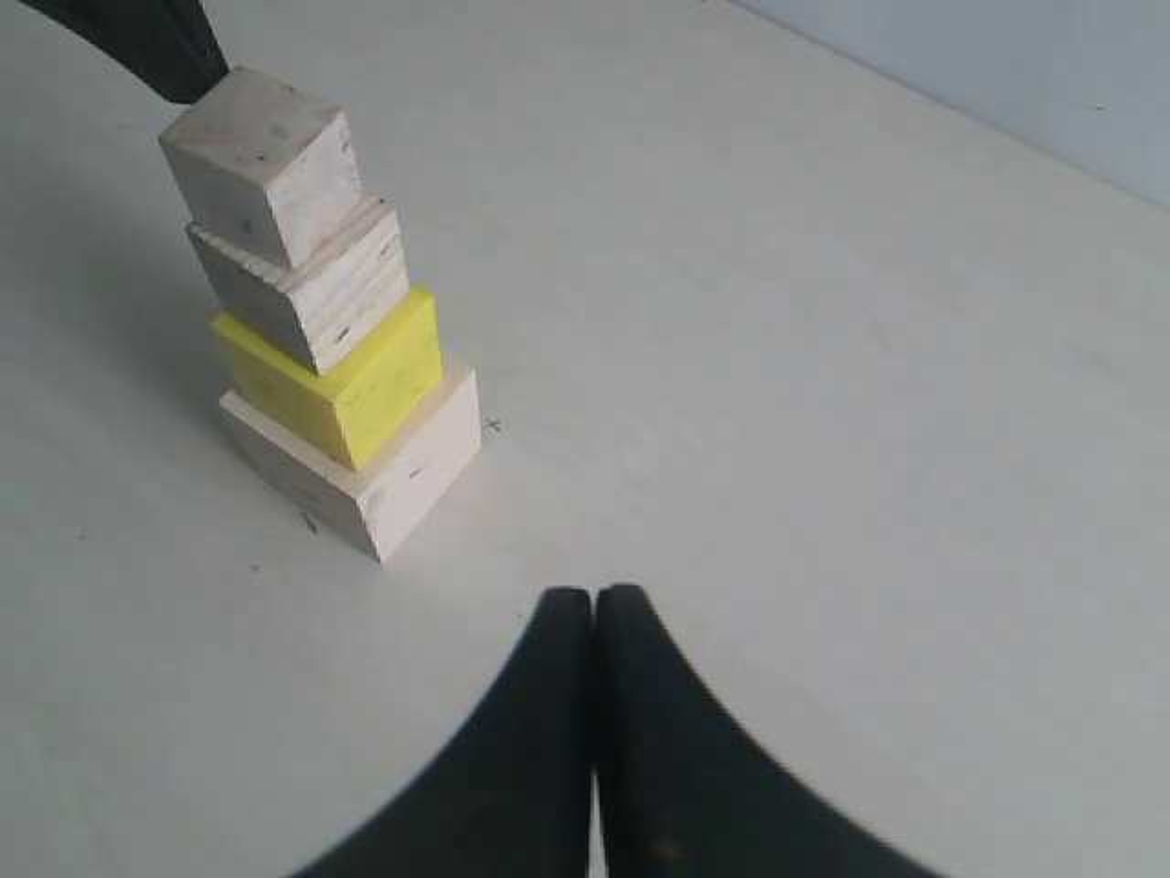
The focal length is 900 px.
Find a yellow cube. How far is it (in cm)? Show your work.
Location: (348, 410)
Endpoints: (246, 397), (441, 371)
Apparent size = sqrt((441 - 246)^2 + (397 - 371)^2) = 197 px
Actual size ≈ 8.2 cm
Distance from the camera = focal length * actual size / apparent size = 900 * 8.2 / 197 = 37.5 cm
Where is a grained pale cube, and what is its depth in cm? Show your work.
Location: (262, 160)
Endpoints: (224, 237), (297, 92)
Apparent size = sqrt((297 - 224)^2 + (237 - 92)^2) = 162 px
Actual size ≈ 5.3 cm
Distance from the camera = focal length * actual size / apparent size = 900 * 5.3 / 162 = 29.4 cm
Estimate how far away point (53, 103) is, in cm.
59.1
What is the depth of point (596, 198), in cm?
57.8
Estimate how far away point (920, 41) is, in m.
0.620
